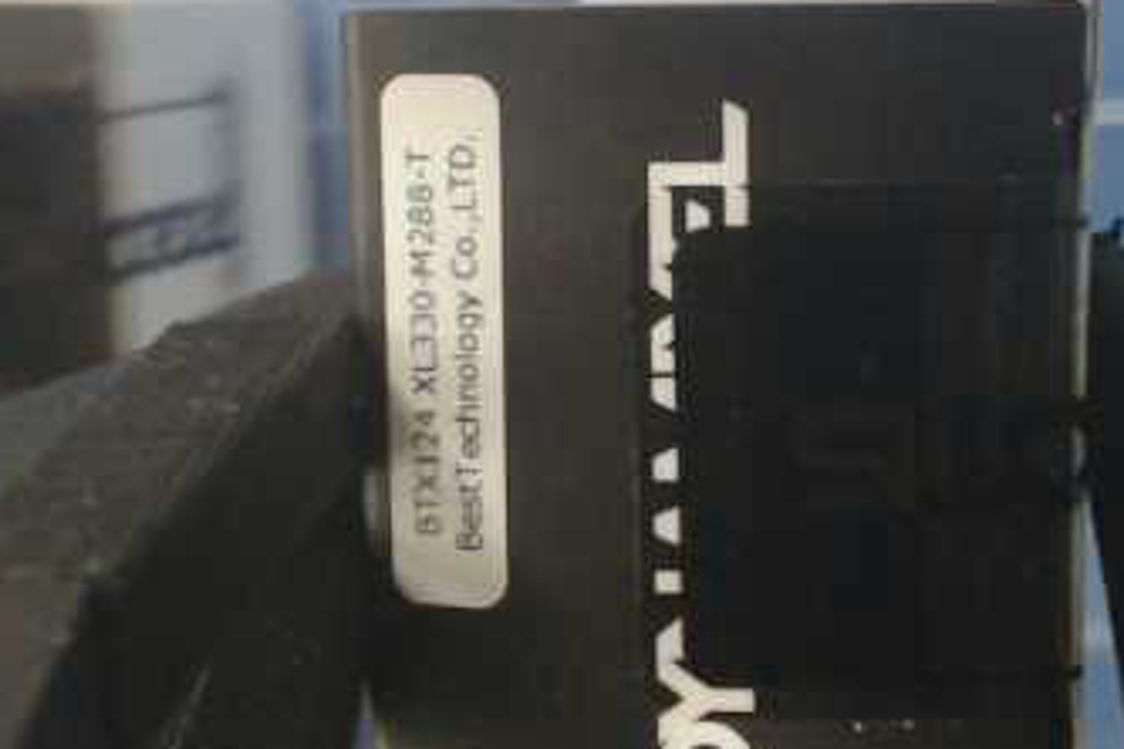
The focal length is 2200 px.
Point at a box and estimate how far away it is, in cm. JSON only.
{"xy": [727, 268], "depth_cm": 13.5}
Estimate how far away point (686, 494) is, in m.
0.138
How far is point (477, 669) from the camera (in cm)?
14.3
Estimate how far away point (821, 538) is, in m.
0.137
